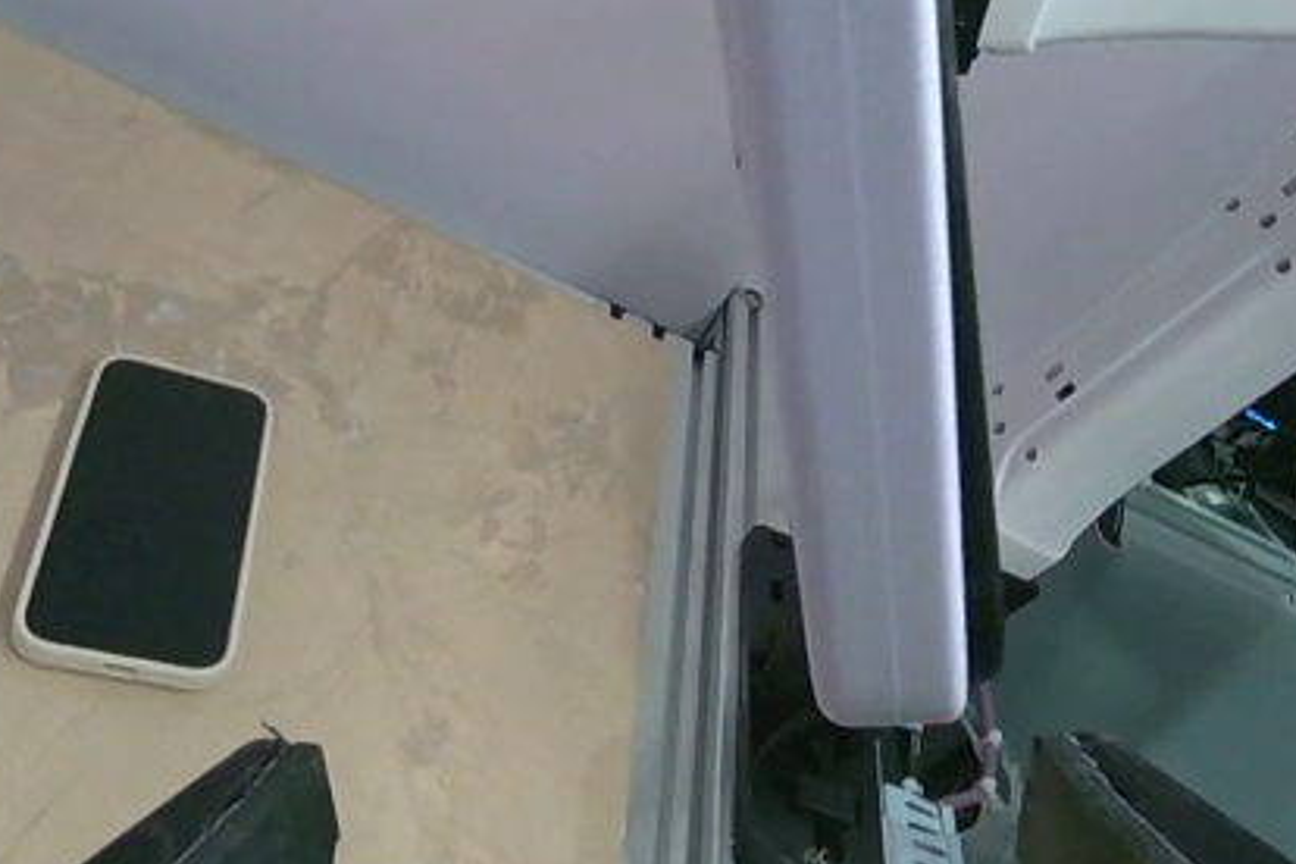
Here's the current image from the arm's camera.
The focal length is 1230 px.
The true width of the black phone at (142, 555) is seventy-three millimetres.
